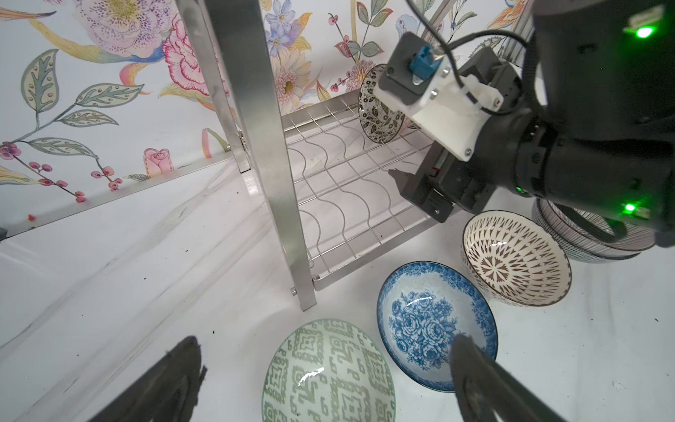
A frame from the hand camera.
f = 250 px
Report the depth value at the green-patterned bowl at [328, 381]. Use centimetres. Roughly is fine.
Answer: 28 centimetres
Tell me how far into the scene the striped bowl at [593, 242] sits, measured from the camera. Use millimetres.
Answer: 296 millimetres
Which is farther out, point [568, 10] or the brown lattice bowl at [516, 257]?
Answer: The brown lattice bowl at [516, 257]
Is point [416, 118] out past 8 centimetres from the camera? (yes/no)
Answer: Yes
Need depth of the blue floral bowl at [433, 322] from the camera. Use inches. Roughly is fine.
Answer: 12 inches
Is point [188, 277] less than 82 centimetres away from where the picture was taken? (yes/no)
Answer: Yes
